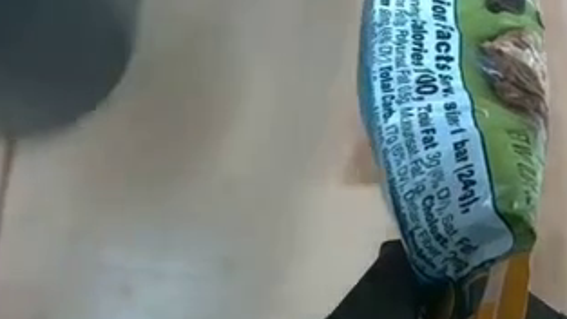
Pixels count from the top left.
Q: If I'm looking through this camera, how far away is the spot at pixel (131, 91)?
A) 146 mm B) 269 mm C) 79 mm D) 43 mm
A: A
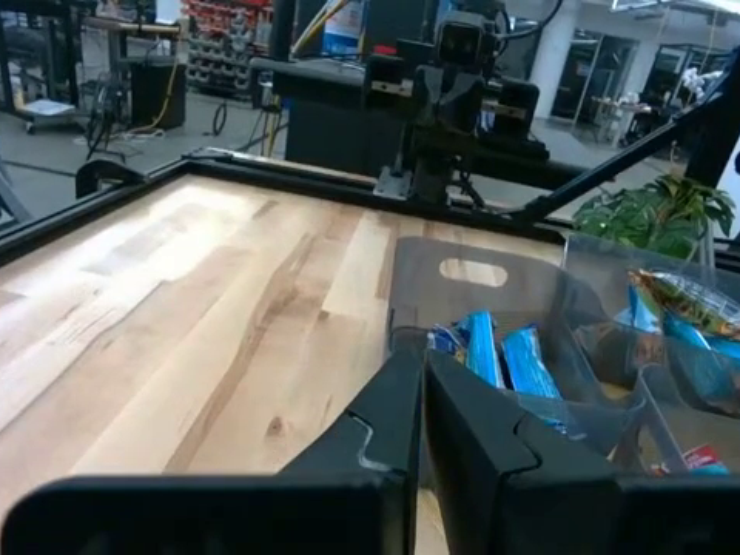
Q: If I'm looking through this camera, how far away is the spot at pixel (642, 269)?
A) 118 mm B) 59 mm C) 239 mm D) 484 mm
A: D
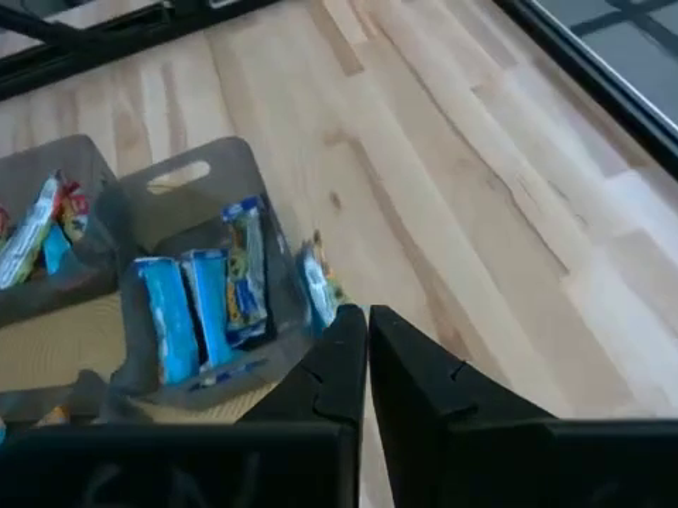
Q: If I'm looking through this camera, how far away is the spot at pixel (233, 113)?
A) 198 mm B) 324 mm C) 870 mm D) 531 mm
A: D
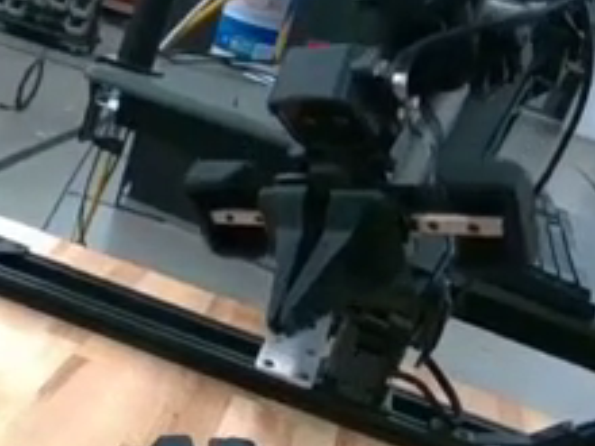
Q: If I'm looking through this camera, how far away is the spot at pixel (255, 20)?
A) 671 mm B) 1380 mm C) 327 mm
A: B
